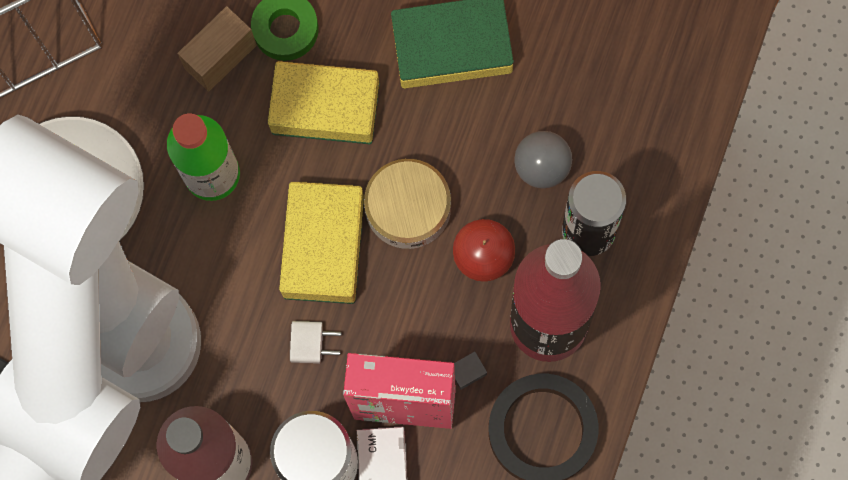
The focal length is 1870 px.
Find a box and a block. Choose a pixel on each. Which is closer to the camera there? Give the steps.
Box: at (400, 390), depth ≈ 164.7 cm
Block: at (217, 48), depth ≈ 184.6 cm
Depths: 164.7 < 184.6
Closer: box
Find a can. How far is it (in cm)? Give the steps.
Location: (407, 203)
Opposite edges: (407, 159), (407, 248)
Size in pixels = 248 − 159 = 89 px
True size ≈ 8.8 cm
Depth = focal length × true size ÷ size in pixels = 1870 × 8.8 ÷ 89 = 184.9 cm
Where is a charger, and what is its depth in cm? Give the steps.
Location: (309, 342)
Opposite edges: (314, 362), (316, 322)
Size in pixels = √((316 − 314)² + (362 − 322)²) = 40 px
True size ≈ 3.9 cm
Depth = focal length × true size ÷ size in pixels = 1870 × 3.9 ÷ 40 = 182.3 cm
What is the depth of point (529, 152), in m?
1.811
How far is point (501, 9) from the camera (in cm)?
186.7
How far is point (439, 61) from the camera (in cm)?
185.6
